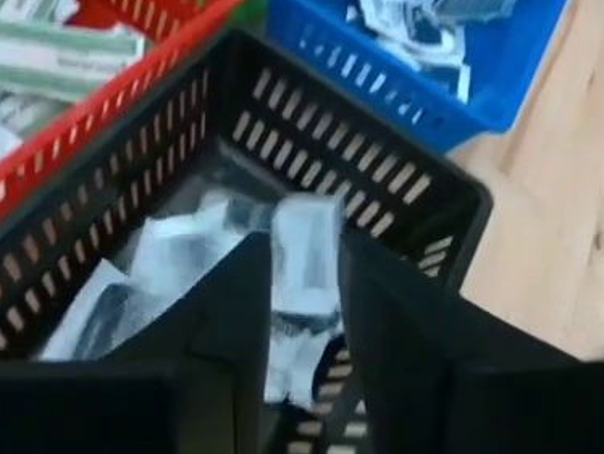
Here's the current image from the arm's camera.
### How deep is the black bin located at (386, 180) relative to the fingertips, in the gripper's pointing direction in centimetres?
8.3 cm

### Exercise: find the lateral displacement from the fingertips to the black bin located at (386, 180). Use centimetres.
3.6 cm right

### How distant is the white packet located at (306, 252) from the gripper fingertips in centimetres?
8.8 cm

